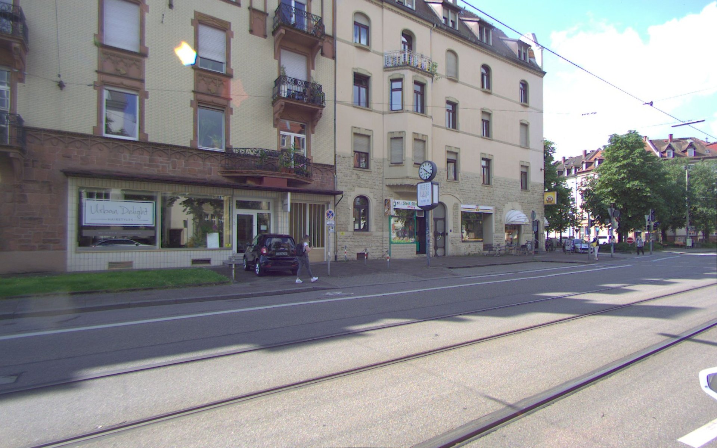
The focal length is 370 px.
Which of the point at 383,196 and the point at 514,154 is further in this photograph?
the point at 514,154

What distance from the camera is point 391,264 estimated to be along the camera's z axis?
1771cm

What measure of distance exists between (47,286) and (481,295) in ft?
35.9

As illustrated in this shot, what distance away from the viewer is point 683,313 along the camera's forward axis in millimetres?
6930

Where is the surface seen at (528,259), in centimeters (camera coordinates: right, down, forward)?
(1056, 199, 2322)

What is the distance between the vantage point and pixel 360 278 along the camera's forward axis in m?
13.7

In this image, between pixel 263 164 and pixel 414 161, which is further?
pixel 414 161

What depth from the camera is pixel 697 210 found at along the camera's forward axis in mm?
50716

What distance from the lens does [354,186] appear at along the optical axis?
21.1 metres

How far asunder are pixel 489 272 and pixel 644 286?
649 centimetres

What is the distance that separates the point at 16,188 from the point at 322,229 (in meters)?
12.4

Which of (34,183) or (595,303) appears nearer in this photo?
(595,303)

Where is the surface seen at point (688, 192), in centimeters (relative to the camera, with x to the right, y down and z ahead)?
(4069, -405, 4568)

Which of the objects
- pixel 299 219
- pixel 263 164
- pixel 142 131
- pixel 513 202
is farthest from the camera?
pixel 513 202

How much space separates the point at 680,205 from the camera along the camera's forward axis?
46844 mm

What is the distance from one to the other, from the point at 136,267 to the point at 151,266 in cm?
47

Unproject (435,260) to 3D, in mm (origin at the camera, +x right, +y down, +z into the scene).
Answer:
(4018, 1764, 20013)

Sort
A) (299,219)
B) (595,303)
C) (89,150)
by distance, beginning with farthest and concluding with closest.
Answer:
(299,219), (89,150), (595,303)

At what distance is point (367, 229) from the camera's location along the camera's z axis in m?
21.3

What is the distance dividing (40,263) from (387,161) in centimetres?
1657

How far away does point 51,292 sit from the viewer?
9.02m

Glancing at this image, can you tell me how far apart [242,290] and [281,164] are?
27.7 ft

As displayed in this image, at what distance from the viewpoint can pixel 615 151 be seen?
42.3 m
